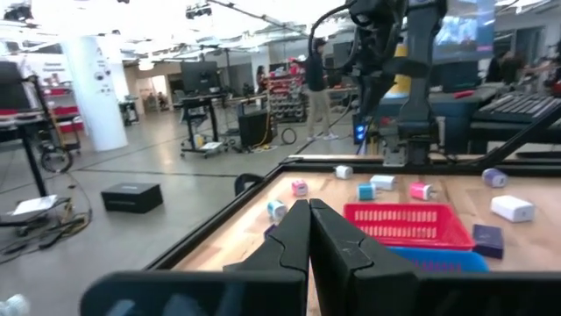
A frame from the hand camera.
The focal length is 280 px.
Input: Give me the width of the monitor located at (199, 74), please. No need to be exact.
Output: 47 centimeters
